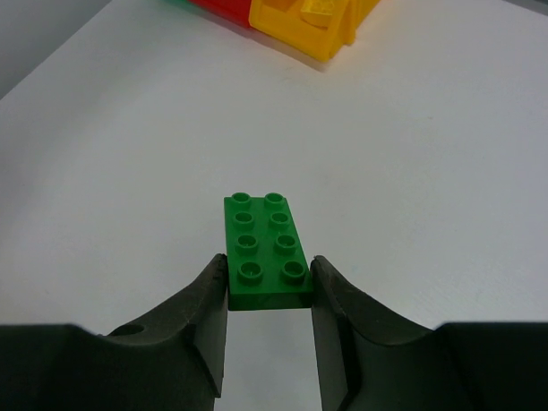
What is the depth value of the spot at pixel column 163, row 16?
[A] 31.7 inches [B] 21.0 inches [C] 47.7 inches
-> B
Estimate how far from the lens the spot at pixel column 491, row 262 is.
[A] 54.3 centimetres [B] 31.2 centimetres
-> B
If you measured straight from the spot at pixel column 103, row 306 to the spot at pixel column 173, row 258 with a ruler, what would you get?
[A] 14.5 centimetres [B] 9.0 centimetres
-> B
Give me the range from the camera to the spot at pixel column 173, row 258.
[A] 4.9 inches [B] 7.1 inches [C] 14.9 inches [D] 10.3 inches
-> C
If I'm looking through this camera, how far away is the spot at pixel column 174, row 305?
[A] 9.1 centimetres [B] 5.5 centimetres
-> A
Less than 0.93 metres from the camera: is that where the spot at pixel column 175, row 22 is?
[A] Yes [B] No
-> A
